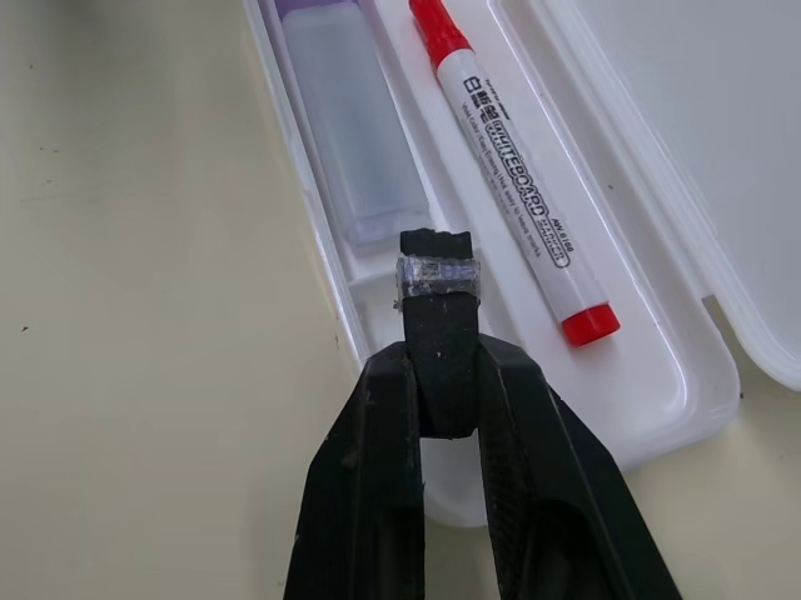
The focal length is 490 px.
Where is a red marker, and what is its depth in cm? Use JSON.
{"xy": [577, 299], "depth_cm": 13.3}
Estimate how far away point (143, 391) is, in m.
0.131
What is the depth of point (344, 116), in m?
0.148
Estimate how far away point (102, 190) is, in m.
0.149
